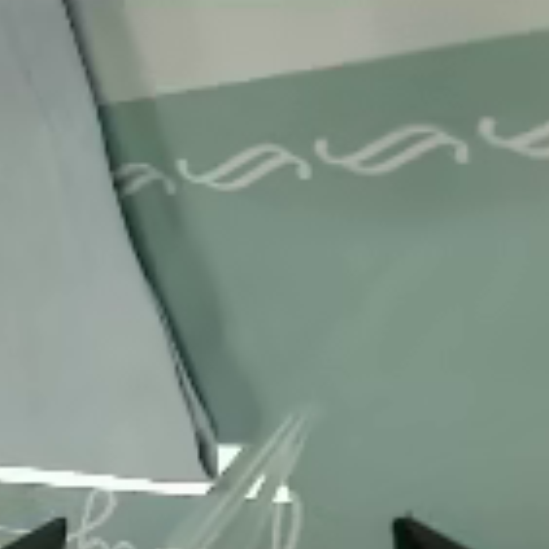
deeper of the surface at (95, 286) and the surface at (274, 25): the surface at (95, 286)
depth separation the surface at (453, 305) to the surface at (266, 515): 4.8 cm
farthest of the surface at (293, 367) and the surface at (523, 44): the surface at (293, 367)
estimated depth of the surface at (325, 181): 20.5 cm
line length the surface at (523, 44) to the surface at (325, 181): 5.0 cm
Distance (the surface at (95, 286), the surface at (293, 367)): 6.1 cm
